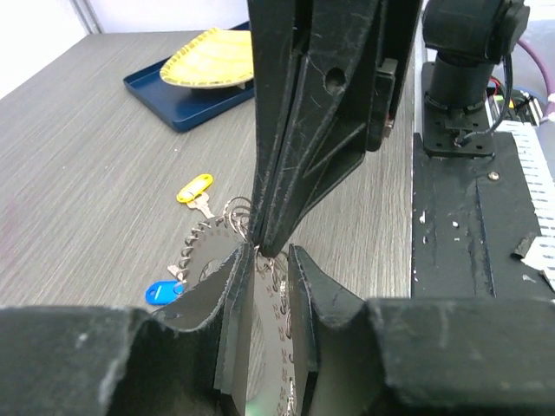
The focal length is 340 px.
(1) Which way should the camera pan to bring the blue tag at 162,292 to the middle of the frame: right or left?
Solution: left
(2) In a sideways sweep starting at the far left edge of the camera view, does the gripper line up with the blue tag at 162,292 after or before its current spot?
Solution: before
(3) If a horizontal line sweeps up the photo from its bottom edge, which would it touch first, the yellow tag at 203,181 or the blue tag at 162,292?
Solution: the blue tag
